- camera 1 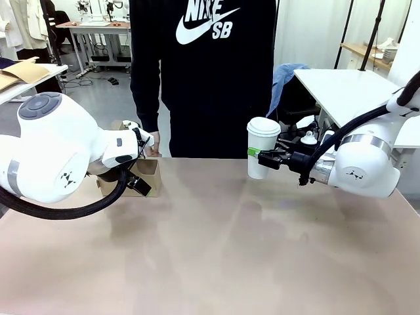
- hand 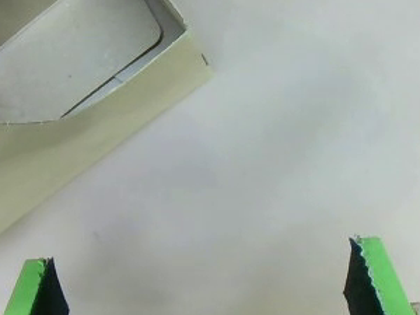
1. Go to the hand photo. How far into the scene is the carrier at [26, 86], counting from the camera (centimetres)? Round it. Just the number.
26
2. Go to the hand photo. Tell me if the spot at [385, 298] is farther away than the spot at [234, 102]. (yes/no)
no
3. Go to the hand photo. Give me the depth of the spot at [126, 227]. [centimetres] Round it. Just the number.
25
